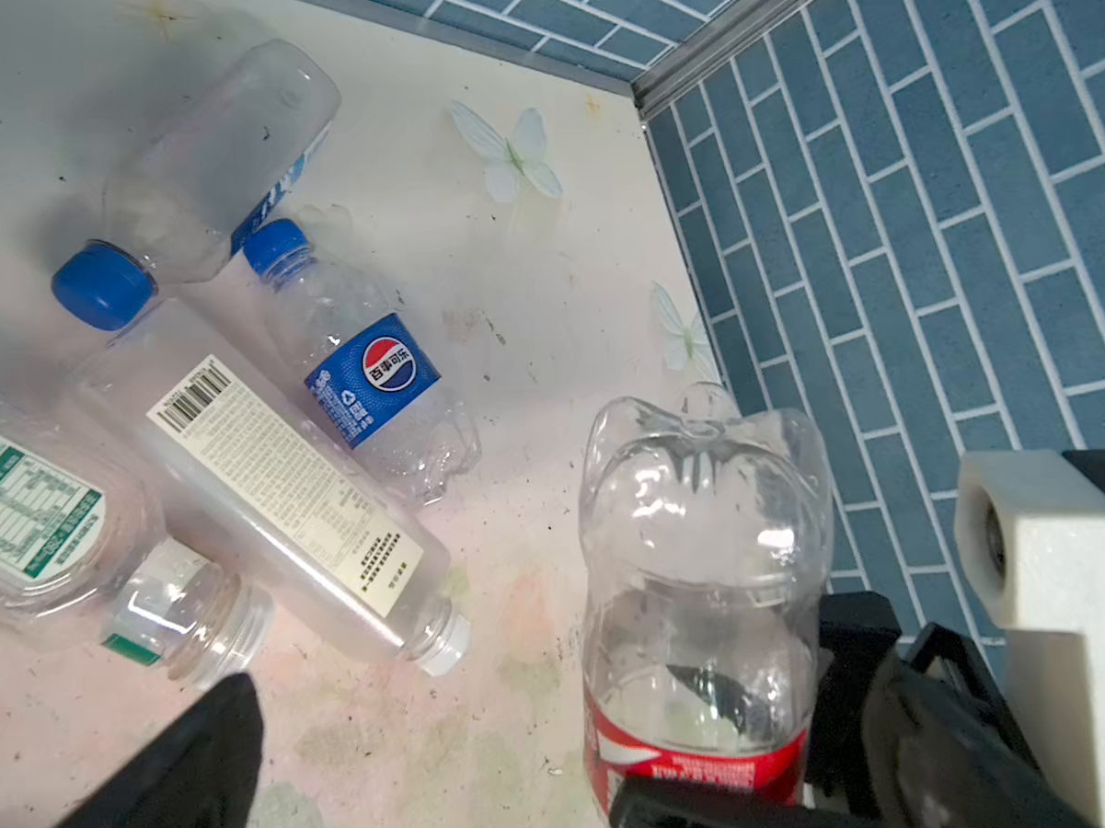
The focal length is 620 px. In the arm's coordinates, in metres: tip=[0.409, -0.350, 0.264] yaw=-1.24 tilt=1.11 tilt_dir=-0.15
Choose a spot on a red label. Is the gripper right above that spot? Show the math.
Red label: at (617, 756)
Spot straight below the gripper: (139, 678)
Error right in the picture ≈ 0.063 m
Error up in the picture ≈ -0.015 m
Picture right, in the arm's axes = (cos(yaw), sin(yaw)) = (cos(-1.24), sin(-1.24)) = (0.325, -0.946)
Picture up, in the arm's axes = (-sin(yaw), cos(yaw)) = (0.946, 0.325)
Move = error right * picture right + error up * picture up = 0.063 * (0.325, -0.946) + (-0.015) * (0.946, 0.325) = (0.006, -0.064) m
Target = tip + move = (0.409, -0.350) + (0.006, -0.064) = (0.415, -0.414) m
Distance to move = sqrt(0.006^2 + (-0.064)^2) = 0.064 m
Lined up (within 0.02 m)? 0.064 >= 0.02, so no
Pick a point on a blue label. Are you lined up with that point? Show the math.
Blue label: at (378, 373)
Spot straight below the gripper: (139, 678)
Error right in the picture ≈ 0.059 m
Error up in the picture ≈ 0.127 m
Picture right, in the arm's axes = (cos(yaw), sin(yaw)) = (cos(-1.24), sin(-1.24)) = (0.325, -0.946)
Picture up, in the arm's axes = (-sin(yaw), cos(yaw)) = (0.946, 0.325)
Move = error right * picture right + error up * picture up = 0.059 * (0.325, -0.946) + 0.127 * (0.946, 0.325) = (0.139, -0.015) m
Target = tip + move = (0.409, -0.350) + (0.139, -0.015) = (0.548, -0.365) m
Distance to move = sqrt(0.139^2 + (-0.015)^2) = 0.140 m
Lined up (within 0.02 m)? 0.140 >= 0.02, so no
